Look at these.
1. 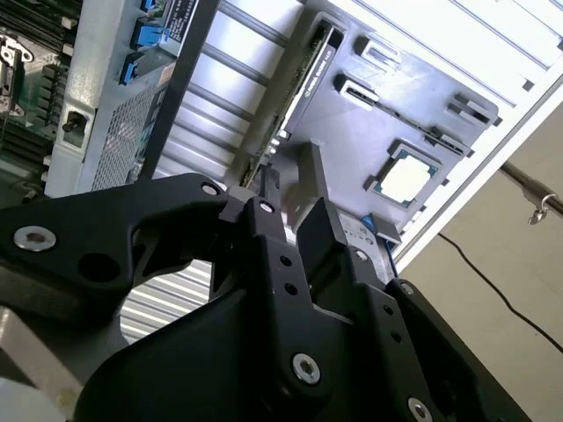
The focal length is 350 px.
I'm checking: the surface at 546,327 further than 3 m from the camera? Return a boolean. False
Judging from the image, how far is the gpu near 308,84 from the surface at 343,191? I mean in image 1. Approximately 0.157 m
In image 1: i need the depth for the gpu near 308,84 Approximately 0.261 m
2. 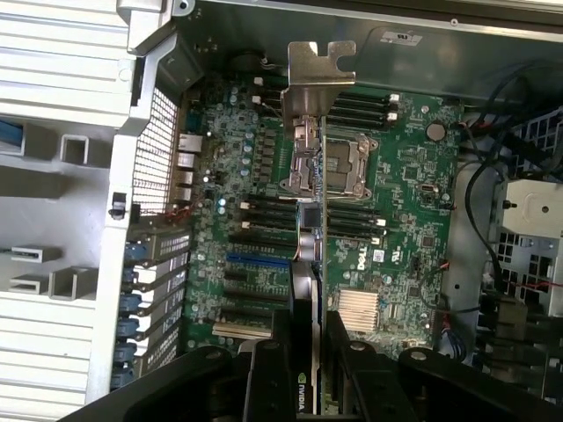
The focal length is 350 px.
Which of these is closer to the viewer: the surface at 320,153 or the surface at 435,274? The surface at 320,153
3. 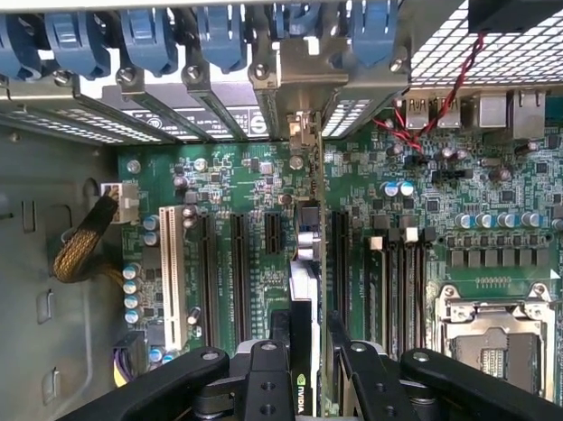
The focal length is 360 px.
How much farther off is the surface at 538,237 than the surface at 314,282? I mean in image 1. Approximately 1.278 m
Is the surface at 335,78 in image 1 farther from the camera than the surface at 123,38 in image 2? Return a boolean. False
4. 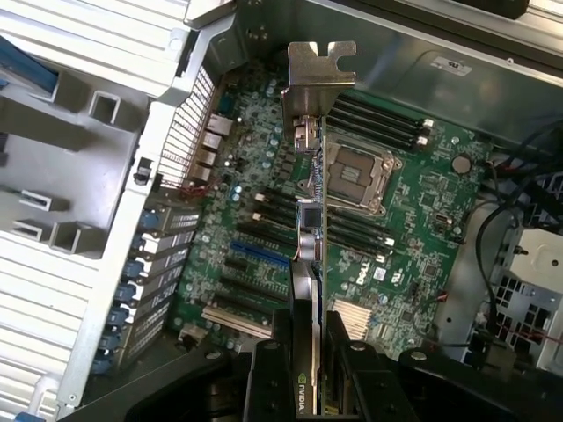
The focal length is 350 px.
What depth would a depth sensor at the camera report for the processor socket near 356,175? Approximately 0.384 m
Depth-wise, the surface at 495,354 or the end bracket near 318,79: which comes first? The end bracket near 318,79
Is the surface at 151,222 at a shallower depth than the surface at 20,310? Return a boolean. True
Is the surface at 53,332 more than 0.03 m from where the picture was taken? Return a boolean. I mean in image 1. True
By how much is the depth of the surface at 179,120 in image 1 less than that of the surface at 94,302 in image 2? 0.059 m
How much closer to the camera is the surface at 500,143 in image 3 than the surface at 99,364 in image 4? 0.065 m
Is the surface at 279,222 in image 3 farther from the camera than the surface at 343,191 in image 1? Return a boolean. False
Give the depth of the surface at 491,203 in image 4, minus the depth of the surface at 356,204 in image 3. 0.174 m
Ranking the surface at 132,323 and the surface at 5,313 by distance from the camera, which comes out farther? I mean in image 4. The surface at 5,313
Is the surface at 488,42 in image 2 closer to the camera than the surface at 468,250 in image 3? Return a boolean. False
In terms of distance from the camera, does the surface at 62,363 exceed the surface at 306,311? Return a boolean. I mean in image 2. True
